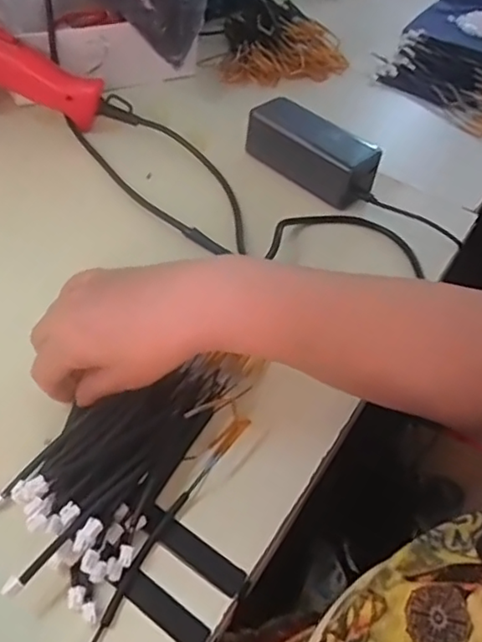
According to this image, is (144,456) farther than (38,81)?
No

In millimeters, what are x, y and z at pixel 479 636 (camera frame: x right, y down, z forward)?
(81, 106, 223)

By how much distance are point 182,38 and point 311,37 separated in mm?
226

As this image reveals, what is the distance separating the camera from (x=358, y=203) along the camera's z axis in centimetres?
55.7

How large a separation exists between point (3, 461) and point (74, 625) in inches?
4.12

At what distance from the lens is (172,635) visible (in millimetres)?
325

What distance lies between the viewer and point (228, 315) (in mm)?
329

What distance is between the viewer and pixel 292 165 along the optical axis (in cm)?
58.1

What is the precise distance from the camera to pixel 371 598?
25.5 centimetres

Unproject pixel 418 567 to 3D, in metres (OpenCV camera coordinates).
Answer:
(0.072, 0.099, 0.264)

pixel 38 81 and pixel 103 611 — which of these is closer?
pixel 103 611

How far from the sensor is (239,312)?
328 millimetres

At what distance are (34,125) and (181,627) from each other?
0.495 meters

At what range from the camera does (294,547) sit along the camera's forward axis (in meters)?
0.785

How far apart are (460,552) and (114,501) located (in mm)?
178

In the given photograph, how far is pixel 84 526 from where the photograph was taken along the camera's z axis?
32.9cm

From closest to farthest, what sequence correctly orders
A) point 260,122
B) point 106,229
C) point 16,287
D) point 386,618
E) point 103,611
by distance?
1. point 386,618
2. point 103,611
3. point 16,287
4. point 106,229
5. point 260,122

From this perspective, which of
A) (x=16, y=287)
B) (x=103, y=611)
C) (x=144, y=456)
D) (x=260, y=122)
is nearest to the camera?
(x=103, y=611)

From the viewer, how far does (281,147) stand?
1.892 feet

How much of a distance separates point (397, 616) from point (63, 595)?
17.5cm

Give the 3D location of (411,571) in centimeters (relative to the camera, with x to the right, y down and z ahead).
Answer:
(6.9, 10.1, 26.4)

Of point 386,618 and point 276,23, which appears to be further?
point 276,23

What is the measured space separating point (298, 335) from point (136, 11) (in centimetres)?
44.2
